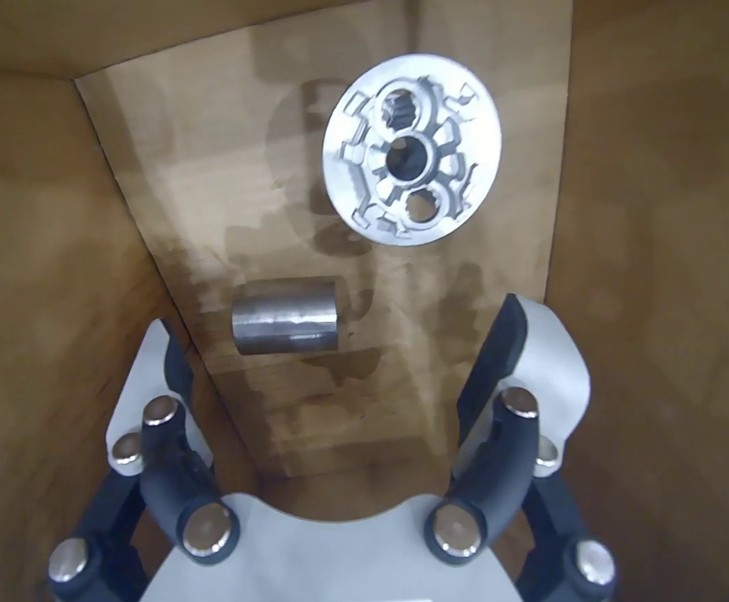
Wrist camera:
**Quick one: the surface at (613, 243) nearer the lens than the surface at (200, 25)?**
no

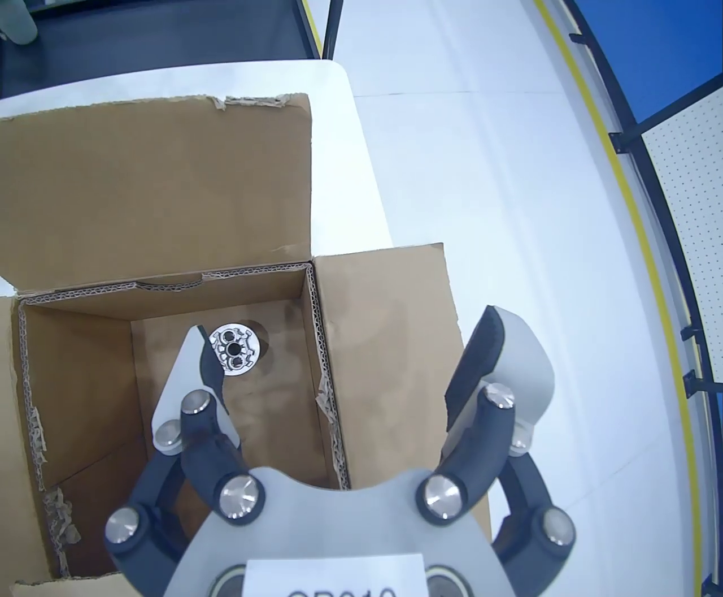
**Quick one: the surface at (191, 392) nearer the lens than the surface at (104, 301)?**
yes

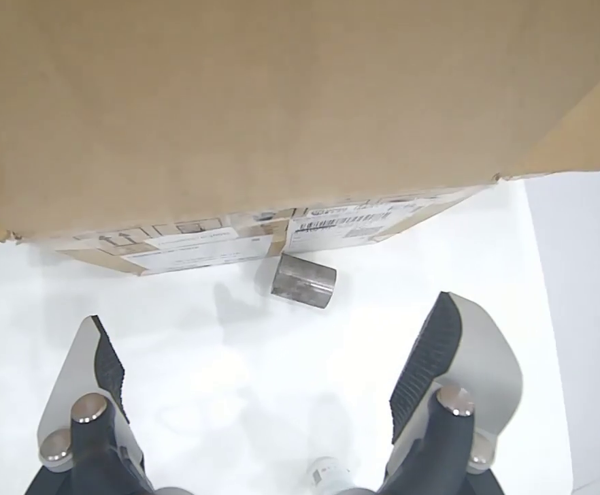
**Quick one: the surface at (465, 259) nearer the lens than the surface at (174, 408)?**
no

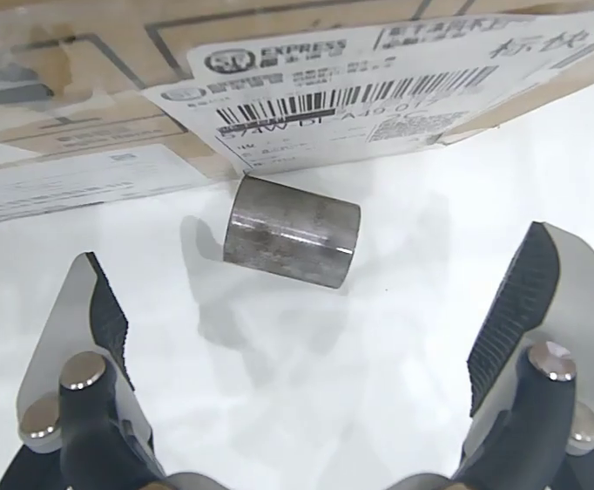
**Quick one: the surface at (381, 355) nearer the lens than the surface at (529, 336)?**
no

